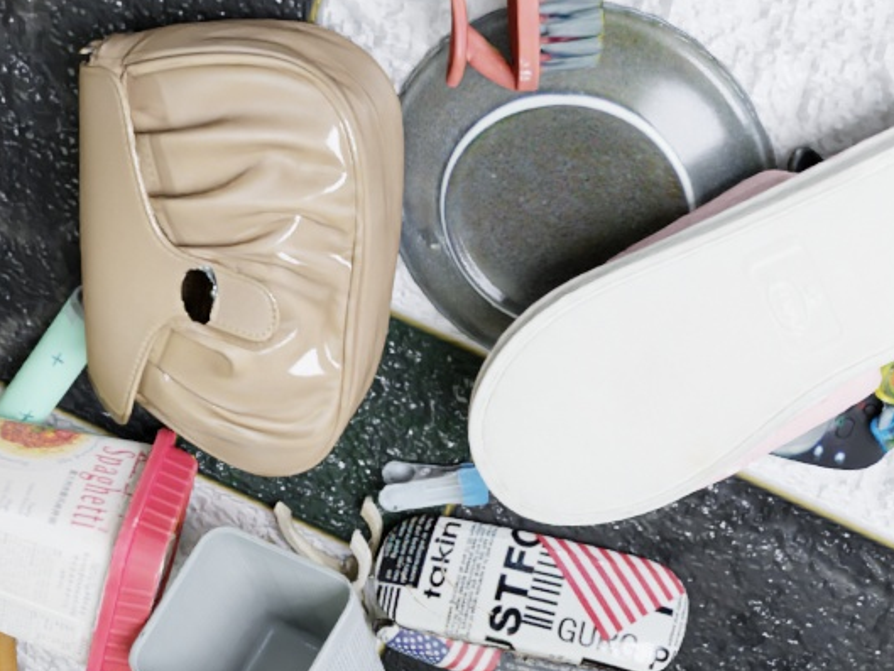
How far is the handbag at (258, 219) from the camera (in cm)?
69.7
